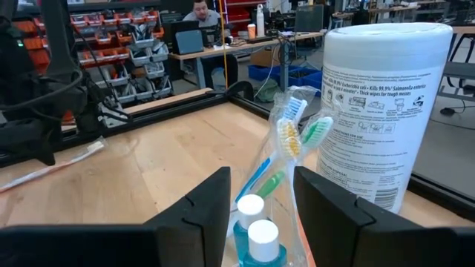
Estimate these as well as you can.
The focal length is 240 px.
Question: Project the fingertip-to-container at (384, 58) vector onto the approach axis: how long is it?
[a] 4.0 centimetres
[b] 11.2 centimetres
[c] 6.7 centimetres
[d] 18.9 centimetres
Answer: b

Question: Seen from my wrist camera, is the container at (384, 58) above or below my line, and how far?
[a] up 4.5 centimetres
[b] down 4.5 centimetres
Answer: a

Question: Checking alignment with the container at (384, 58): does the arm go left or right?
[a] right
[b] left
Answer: a

